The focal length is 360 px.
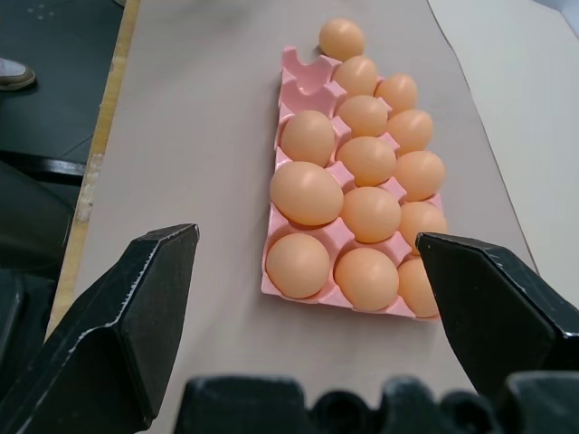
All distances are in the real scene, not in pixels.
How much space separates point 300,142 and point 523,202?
0.906 ft

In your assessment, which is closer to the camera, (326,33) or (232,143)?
(232,143)

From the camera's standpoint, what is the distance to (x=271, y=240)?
0.730 ft

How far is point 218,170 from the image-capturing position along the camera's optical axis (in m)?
0.266

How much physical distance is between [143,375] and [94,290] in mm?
18

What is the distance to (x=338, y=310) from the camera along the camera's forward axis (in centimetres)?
24.5

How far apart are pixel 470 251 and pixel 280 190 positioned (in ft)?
0.509

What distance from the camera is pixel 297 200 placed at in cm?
22.2

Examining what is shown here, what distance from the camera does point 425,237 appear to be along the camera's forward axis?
102 mm

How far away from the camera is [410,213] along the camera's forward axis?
0.832 ft

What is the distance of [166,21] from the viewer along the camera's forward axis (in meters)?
0.323

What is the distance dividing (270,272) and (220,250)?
0.151 ft

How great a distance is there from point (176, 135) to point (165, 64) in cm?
7.5

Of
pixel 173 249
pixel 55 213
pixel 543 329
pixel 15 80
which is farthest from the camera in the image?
pixel 15 80

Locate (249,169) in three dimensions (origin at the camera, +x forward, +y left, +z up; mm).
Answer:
(276, 28, 36)

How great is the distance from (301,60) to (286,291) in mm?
256

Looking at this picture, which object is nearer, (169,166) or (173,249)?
(173,249)

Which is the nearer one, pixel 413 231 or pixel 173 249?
pixel 173 249

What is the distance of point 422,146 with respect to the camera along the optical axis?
0.301m

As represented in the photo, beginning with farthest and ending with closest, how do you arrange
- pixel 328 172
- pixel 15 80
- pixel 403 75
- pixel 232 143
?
1. pixel 15 80
2. pixel 403 75
3. pixel 232 143
4. pixel 328 172

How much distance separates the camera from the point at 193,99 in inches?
11.44

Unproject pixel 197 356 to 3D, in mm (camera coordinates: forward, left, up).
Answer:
(200, 50, -79)

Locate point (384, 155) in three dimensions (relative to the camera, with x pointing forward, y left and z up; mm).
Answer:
(259, -72, 45)
